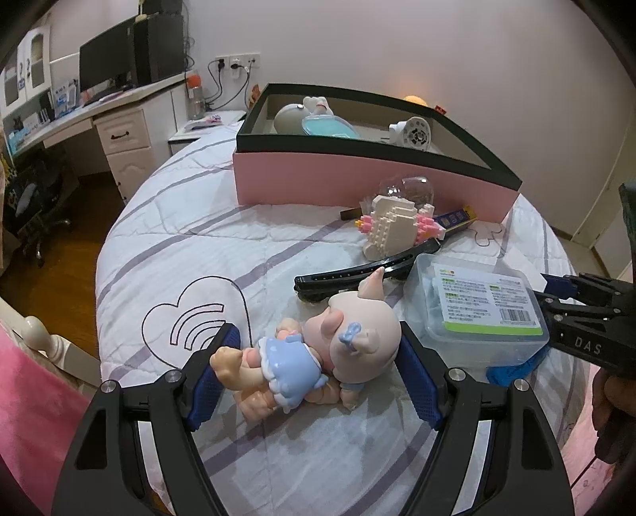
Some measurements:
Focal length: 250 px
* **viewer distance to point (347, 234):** 17.5 cm
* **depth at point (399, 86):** 103.2 cm
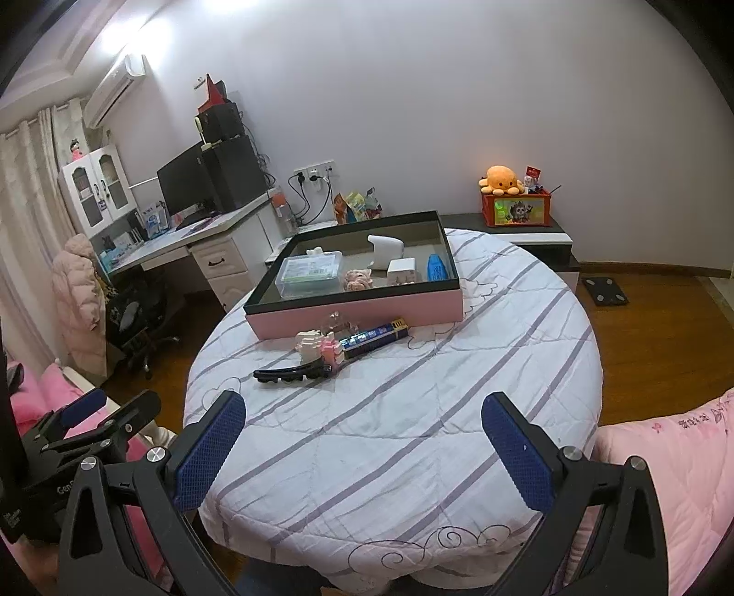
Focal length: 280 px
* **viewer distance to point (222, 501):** 21.0 cm
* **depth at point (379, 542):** 16.1 cm
